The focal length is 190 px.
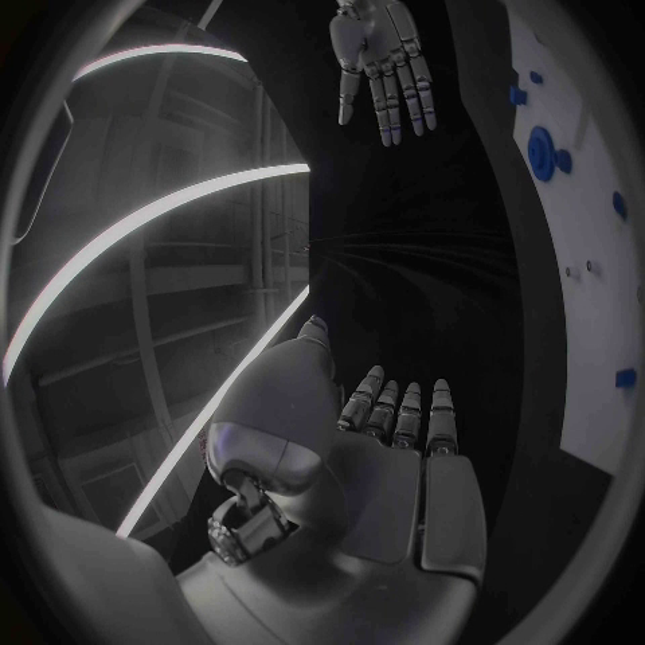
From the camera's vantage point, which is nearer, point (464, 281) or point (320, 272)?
point (464, 281)

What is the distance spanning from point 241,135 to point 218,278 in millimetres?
2143

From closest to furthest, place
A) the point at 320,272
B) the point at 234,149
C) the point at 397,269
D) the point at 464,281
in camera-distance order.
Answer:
the point at 464,281 < the point at 397,269 < the point at 320,272 < the point at 234,149

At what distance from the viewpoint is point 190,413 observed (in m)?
1.935

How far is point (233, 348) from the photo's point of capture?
8.199 feet

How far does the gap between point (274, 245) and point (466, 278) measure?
2368mm

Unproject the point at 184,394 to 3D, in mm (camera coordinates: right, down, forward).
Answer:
(-1952, 791, 2023)

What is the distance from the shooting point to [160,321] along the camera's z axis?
64.55 inches

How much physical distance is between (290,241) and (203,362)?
1.910m

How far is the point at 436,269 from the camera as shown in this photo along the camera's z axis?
0.811 metres

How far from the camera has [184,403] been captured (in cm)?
204.2

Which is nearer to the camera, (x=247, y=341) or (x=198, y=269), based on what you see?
(x=198, y=269)

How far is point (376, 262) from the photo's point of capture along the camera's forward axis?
3.359ft

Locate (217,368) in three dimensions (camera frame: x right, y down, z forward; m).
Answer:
(-1.619, 0.545, 2.419)

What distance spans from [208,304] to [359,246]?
2.044 meters

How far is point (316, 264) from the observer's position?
1.333m

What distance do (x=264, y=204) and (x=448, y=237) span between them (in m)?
2.296

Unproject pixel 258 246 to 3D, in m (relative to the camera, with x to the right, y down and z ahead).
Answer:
(-0.882, -0.816, 2.242)

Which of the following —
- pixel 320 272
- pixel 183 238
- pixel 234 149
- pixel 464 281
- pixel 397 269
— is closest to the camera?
pixel 464 281

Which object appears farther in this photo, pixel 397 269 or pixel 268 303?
pixel 268 303

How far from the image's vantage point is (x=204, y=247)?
201.4 cm

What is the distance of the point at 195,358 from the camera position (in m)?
2.146

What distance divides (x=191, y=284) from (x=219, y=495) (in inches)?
70.21
